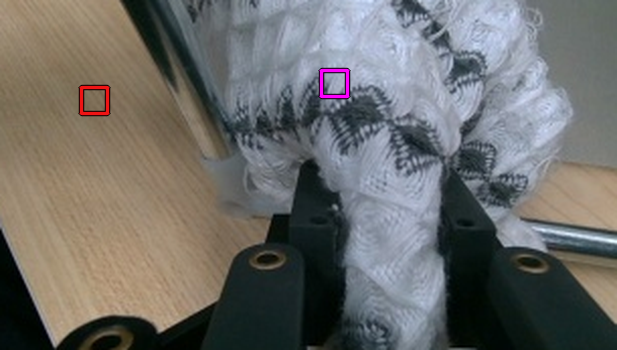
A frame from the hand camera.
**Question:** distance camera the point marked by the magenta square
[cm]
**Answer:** 7.9

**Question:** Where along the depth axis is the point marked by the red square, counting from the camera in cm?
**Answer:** 16.3

